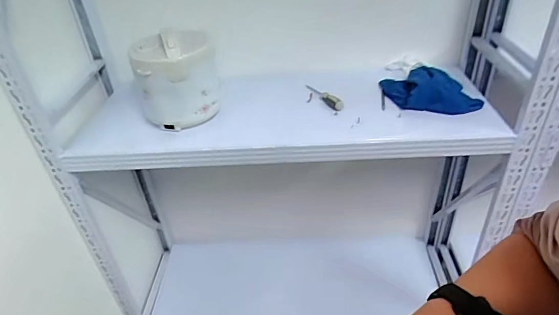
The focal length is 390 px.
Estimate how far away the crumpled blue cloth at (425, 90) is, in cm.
103.0
